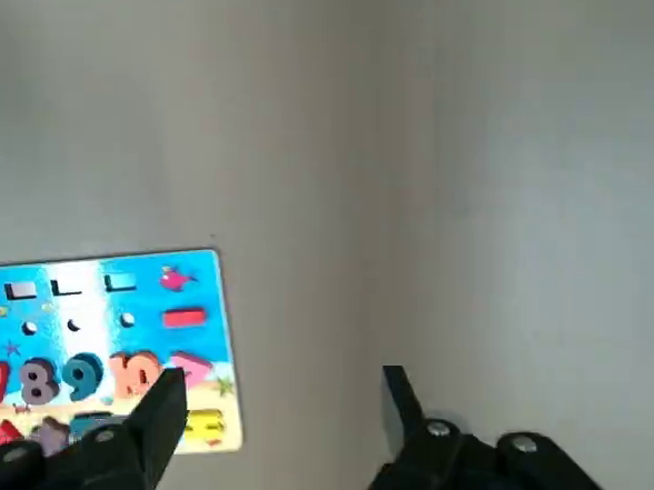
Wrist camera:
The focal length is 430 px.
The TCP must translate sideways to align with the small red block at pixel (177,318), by 10.0 cm left.
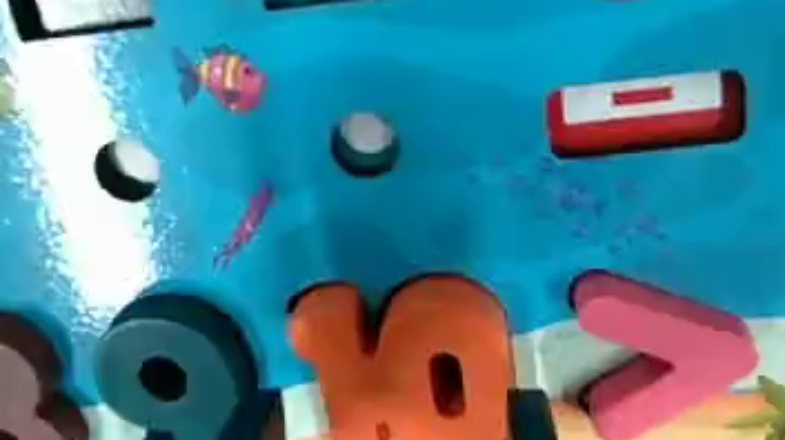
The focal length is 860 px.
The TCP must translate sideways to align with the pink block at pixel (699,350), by 5.5 cm right.
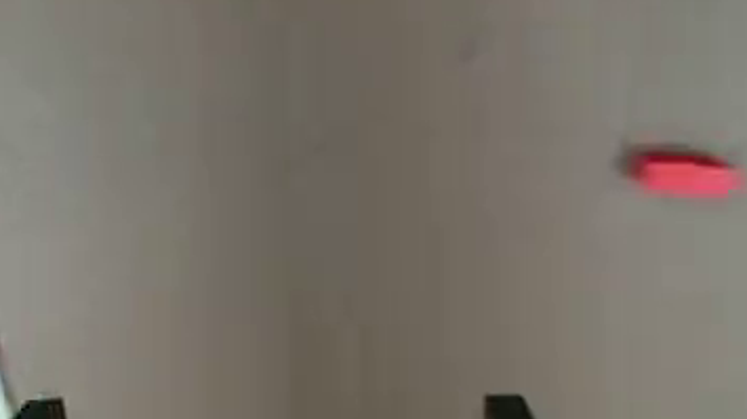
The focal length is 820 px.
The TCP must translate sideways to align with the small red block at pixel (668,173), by 13.1 cm right.
